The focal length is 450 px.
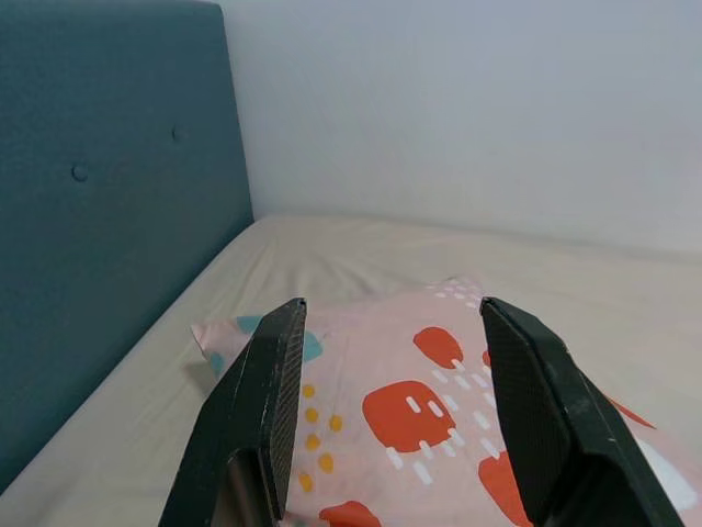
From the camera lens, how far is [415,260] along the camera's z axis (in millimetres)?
838

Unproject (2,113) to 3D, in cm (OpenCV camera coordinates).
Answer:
(-38.1, -15.8, 48.3)

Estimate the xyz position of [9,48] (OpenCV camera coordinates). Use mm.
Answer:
(-374, -229, 485)

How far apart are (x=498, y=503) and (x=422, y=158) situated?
70.3 centimetres

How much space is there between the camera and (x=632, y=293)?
2.503 feet

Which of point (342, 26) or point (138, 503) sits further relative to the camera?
point (342, 26)

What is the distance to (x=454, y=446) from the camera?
326 mm

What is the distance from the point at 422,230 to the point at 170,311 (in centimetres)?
51.4

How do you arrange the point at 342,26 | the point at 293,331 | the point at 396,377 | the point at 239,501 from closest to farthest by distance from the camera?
the point at 239,501
the point at 293,331
the point at 396,377
the point at 342,26

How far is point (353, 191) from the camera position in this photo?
0.965 metres

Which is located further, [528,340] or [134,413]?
[134,413]

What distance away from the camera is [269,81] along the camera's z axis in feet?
2.933

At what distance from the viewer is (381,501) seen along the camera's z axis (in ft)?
1.002

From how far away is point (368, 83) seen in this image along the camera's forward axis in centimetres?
84.9

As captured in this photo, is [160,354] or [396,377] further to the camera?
[160,354]

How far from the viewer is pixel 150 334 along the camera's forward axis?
2.263ft

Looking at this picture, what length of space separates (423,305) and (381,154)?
49.7cm

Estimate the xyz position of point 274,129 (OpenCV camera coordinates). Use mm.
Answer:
(-162, -272, 940)

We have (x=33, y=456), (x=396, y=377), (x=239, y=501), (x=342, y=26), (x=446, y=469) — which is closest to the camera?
(x=239, y=501)

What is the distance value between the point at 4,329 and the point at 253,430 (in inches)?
22.47

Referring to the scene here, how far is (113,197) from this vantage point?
24.87 inches

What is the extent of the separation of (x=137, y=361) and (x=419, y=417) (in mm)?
462
